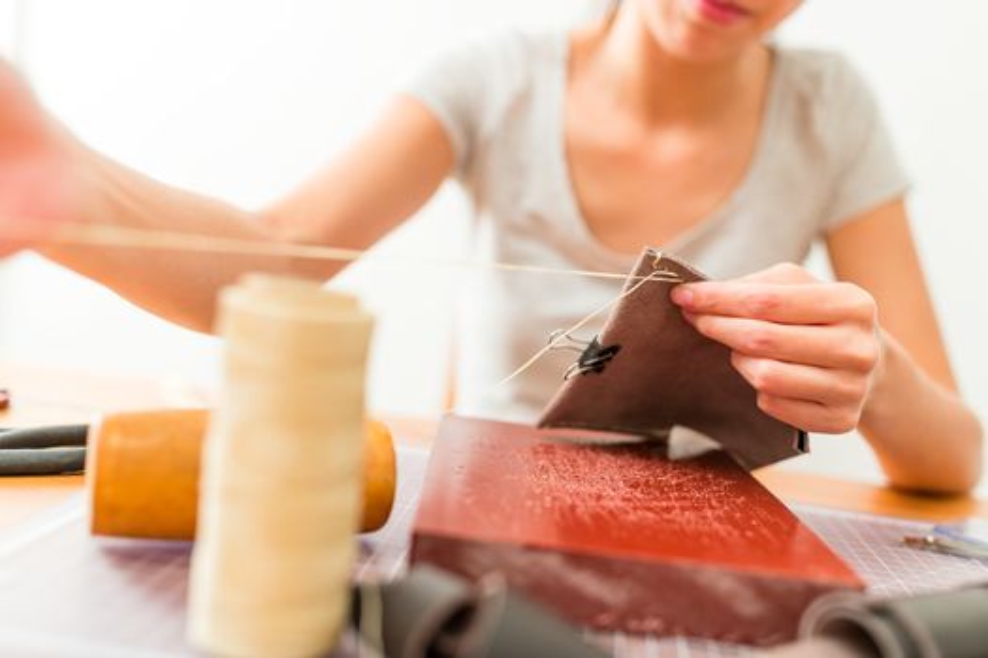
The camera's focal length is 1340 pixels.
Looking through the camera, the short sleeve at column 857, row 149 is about 97.8 centimetres away.
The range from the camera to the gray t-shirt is 95.1 centimetres.
